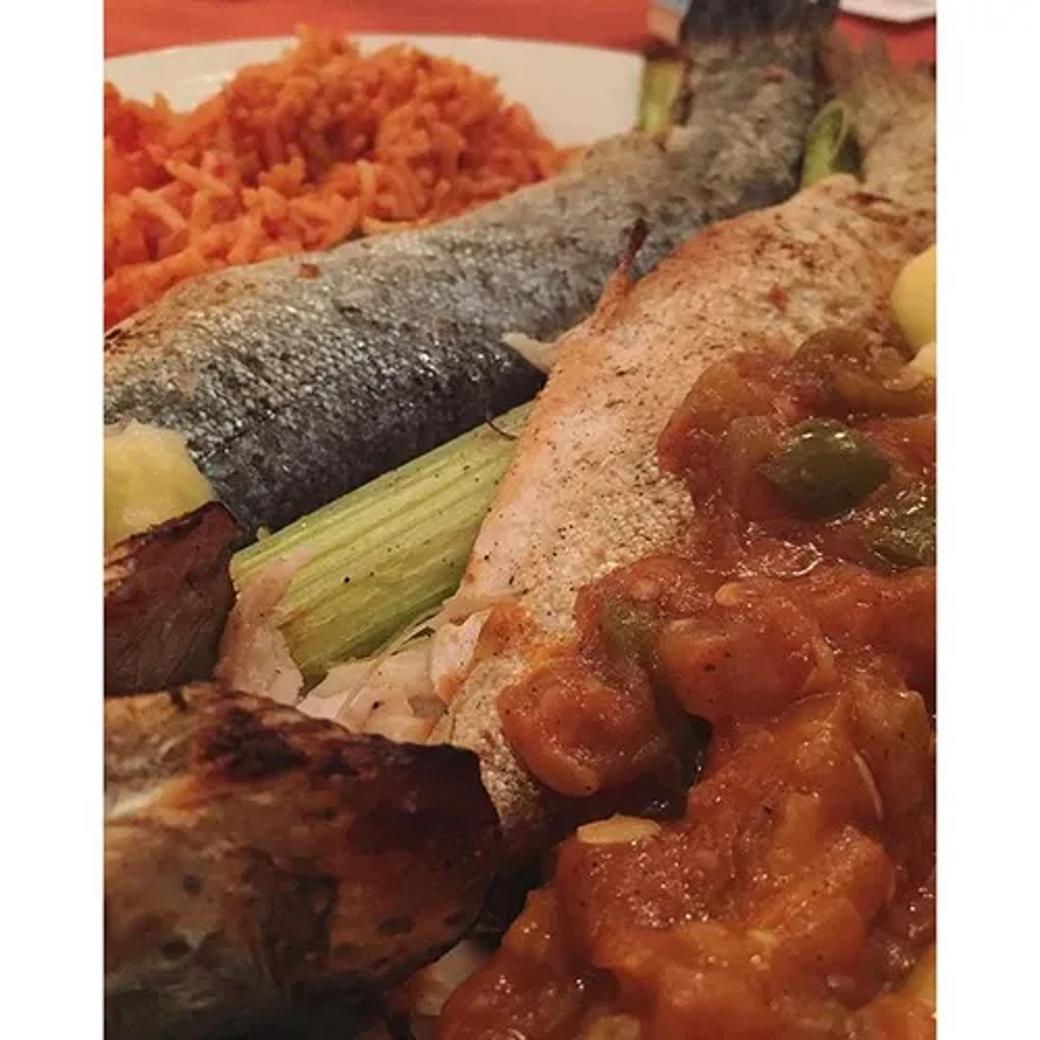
Distance of the orange rice pile from the lens?
The estimated depth of the orange rice pile from the camera is 54.9 cm.
Compute the depth of the grilled fish fillet seen at (637, 392) in camera coordinates.
The grilled fish fillet seen at (637, 392) is at a depth of 45.2 cm.
What distance is there between the orange rice pile seen at (300, 163) and the white plate seen at (516, 67)?
The distance from the orange rice pile seen at (300, 163) to the white plate seen at (516, 67) is 10.5 cm.
